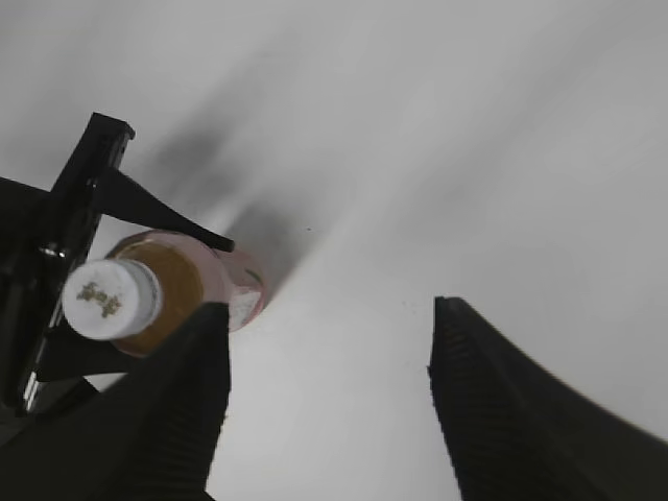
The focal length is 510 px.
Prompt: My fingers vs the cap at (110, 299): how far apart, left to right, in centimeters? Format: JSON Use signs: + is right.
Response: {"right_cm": -7.7}

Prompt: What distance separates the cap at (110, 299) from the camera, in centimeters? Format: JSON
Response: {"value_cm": 18.2}

